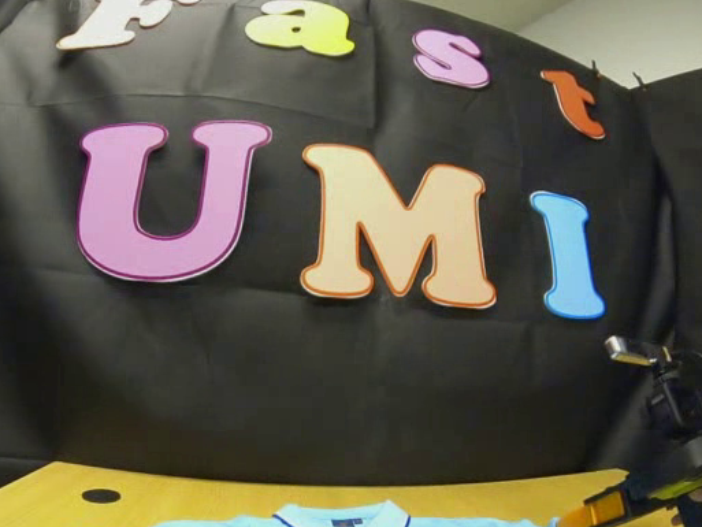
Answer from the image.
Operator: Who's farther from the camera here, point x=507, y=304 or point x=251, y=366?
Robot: point x=507, y=304
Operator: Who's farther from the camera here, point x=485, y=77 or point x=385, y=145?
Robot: point x=485, y=77
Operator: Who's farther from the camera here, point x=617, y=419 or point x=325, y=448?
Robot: point x=617, y=419
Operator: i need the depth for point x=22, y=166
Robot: approximately 586 mm
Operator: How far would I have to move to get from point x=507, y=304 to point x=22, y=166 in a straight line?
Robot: approximately 871 mm
